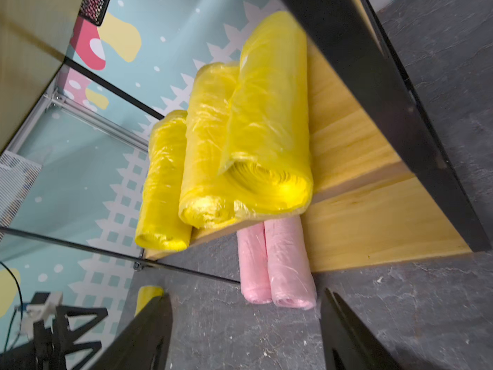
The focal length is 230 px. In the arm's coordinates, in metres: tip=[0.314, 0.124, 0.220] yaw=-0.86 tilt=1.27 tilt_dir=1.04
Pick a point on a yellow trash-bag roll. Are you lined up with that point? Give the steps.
Yellow trash-bag roll: pixel (162, 233)
Going straight down, the gripper lands at: (414, 351)
Gap right in the picture ≈ -0.102 m
Gap up in the picture ≈ 0.070 m
Picture right, in the arm's axes = (cos(yaw), sin(yaw)) = (cos(-0.86), sin(-0.86)) = (0.652, -0.758)
Picture up, in the arm's axes = (-sin(yaw), cos(yaw)) = (0.758, 0.652)
Move = gap right * picture right + gap up * picture up = -0.102 * (0.652, -0.758) + 0.070 * (0.758, 0.652) = (-0.013, 0.123) m
Target = tip + move = (0.314, 0.124) + (-0.013, 0.123) = (0.301, 0.247) m
Distance to move = sqrt((-0.013)^2 + 0.123^2) = 0.124 m
Lined up (within 0.02 m)? 0.124 >= 0.02, so no
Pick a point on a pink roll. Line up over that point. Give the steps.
Pink roll: pixel (293, 285)
Going straight down, the gripper lands at: (414, 351)
Gap right in the picture ≈ -0.080 m
Gap up in the picture ≈ 0.056 m
Picture right, in the arm's axes = (cos(yaw), sin(yaw)) = (cos(-0.86), sin(-0.86)) = (0.652, -0.758)
Picture up, in the arm's axes = (-sin(yaw), cos(yaw)) = (0.758, 0.652)
Move = gap right * picture right + gap up * picture up = -0.080 * (0.652, -0.758) + 0.056 * (0.758, 0.652) = (-0.010, 0.097) m
Target = tip + move = (0.314, 0.124) + (-0.010, 0.097) = (0.304, 0.221) m
Distance to move = sqrt((-0.010)^2 + 0.097^2) = 0.098 m
Lined up before moving (within 0.02 m)? 0.098 >= 0.02, so no
